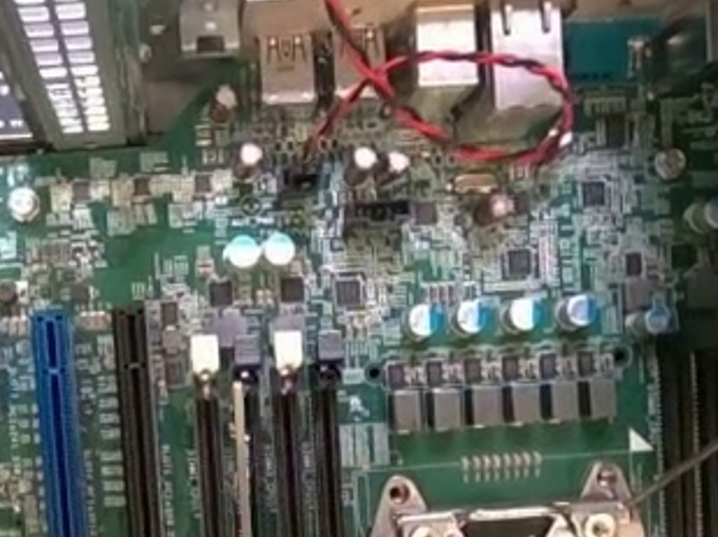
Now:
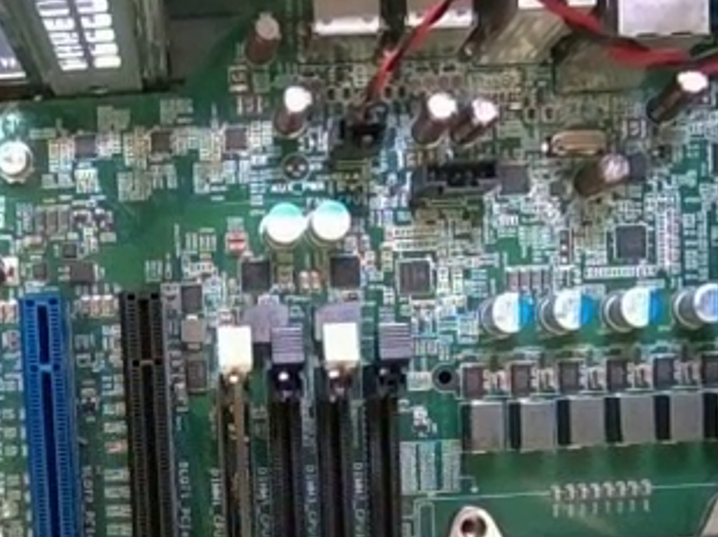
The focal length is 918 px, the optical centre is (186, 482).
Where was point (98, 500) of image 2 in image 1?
[97, 477]
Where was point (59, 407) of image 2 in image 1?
[65, 403]
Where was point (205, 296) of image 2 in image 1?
[180, 311]
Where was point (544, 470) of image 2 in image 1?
[455, 445]
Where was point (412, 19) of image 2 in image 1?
[340, 91]
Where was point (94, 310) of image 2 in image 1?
[90, 323]
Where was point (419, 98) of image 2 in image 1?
[348, 149]
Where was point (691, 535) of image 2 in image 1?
[573, 496]
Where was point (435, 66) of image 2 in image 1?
[361, 123]
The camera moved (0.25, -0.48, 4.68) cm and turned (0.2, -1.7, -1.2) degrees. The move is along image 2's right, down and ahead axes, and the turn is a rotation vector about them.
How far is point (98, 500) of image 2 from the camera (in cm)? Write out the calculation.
Same point in image 1: (97, 477)
Lens distortion: small
Without the rotation = (97, 477) rotated by (-0.2, 1.7, 1.2) degrees = (125, 479)
Parallax in x = 125 − 98 = 27 px
Pixels from centre = 125 − 186 = -61 px
Depth = (focal length × move right − pixels from centre × move ahead) / parallax = (918 × 0.25 − (-61) × 4.68) / 27 = (229.5 − (-285.48)) / 27 = 514.98 / 27 = 19.1 cm
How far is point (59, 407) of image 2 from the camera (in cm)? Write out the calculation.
Same point in image 1: (65, 403)
Lens distortion: small
Without the rotation = (65, 403) rotated by (-0.2, 1.7, 1.2) degrees = (94, 404)
Parallax in x = 94 − 59 = 35 px
Pixels from centre = 94 − 186 = -92 px
Depth = (focal length × move right − pixels from centre × move ahead) / parallax = (918 × 0.25 − (-92) × 4.68) / 35 = (229.5 − (-430.56)) / 35 = 660.06 / 35 = 18.9 cm
